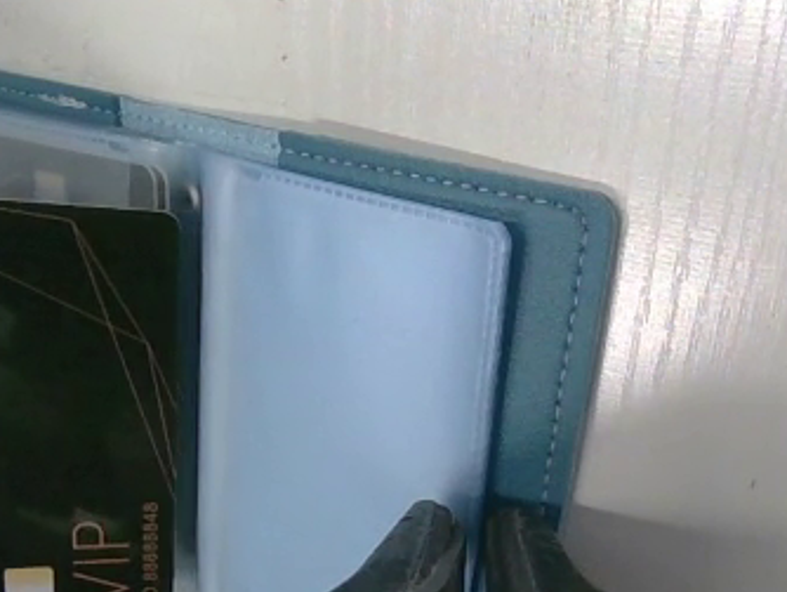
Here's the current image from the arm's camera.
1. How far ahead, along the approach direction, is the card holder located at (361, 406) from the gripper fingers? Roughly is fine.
~2cm
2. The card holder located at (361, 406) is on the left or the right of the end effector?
left
